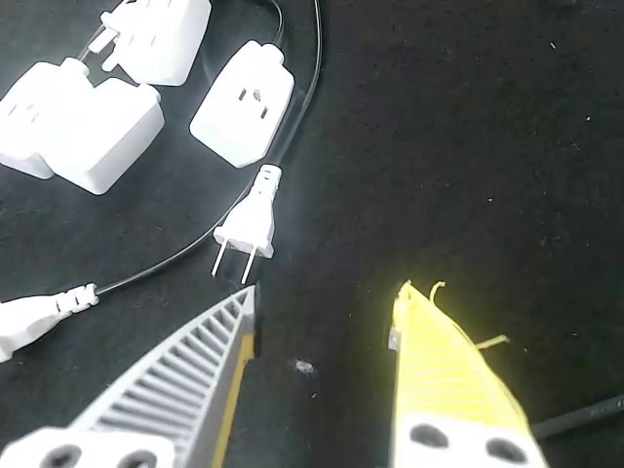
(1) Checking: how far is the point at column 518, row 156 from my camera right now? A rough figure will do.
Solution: 8 inches
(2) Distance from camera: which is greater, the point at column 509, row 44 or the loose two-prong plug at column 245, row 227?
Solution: The point at column 509, row 44
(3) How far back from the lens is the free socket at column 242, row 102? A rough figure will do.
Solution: 7 inches
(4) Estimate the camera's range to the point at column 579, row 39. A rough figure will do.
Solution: 9 inches
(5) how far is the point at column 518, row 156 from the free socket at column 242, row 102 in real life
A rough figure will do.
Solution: 5 inches
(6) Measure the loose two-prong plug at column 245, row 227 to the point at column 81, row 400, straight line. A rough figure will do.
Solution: 3 inches
